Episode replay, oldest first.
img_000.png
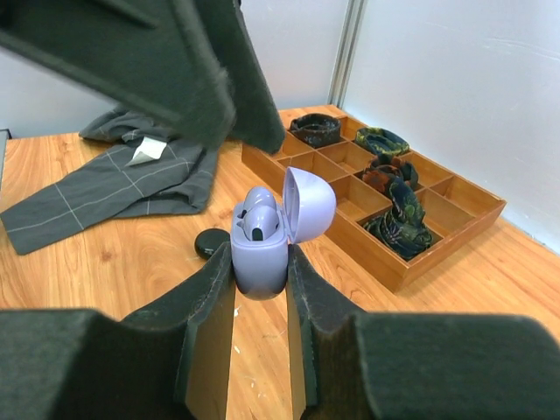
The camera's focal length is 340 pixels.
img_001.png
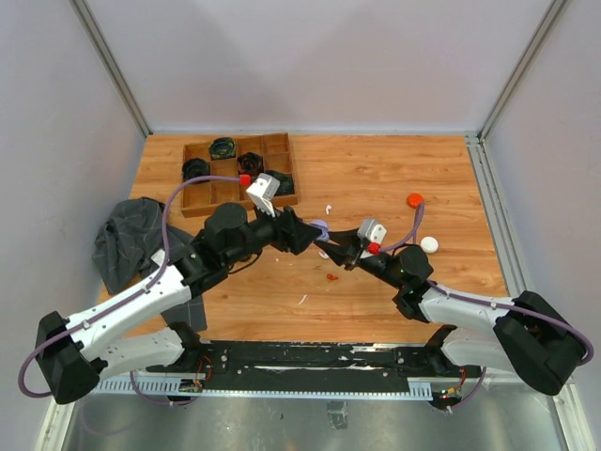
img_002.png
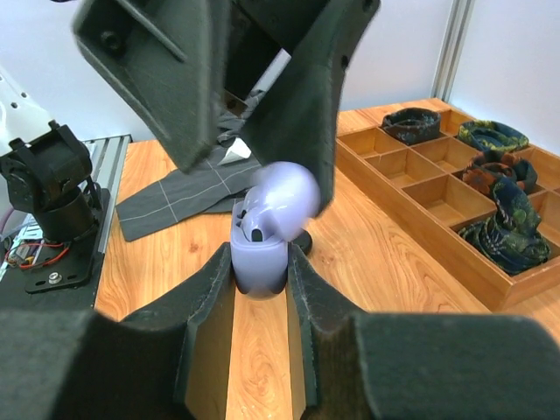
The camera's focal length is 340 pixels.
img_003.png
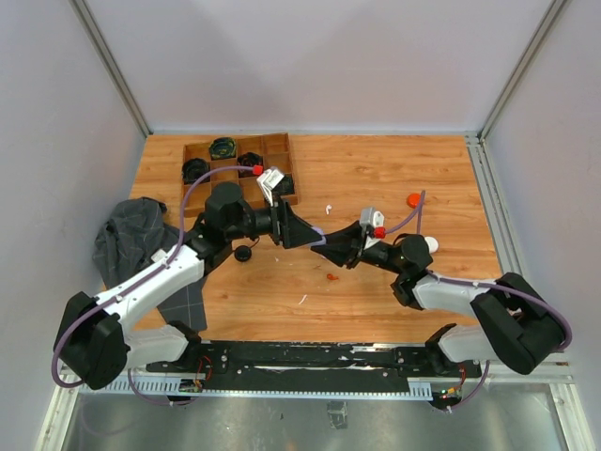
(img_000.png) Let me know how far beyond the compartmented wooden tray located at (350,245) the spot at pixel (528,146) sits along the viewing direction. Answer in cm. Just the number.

8.8

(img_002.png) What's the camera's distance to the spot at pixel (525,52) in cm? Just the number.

60.3

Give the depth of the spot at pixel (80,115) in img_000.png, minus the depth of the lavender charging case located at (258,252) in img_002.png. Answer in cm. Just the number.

54.2

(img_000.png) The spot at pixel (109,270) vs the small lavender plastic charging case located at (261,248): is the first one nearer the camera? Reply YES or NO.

NO

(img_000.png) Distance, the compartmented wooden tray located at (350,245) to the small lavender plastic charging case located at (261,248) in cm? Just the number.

35.4

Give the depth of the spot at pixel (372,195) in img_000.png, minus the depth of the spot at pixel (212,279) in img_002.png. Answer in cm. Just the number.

40.4

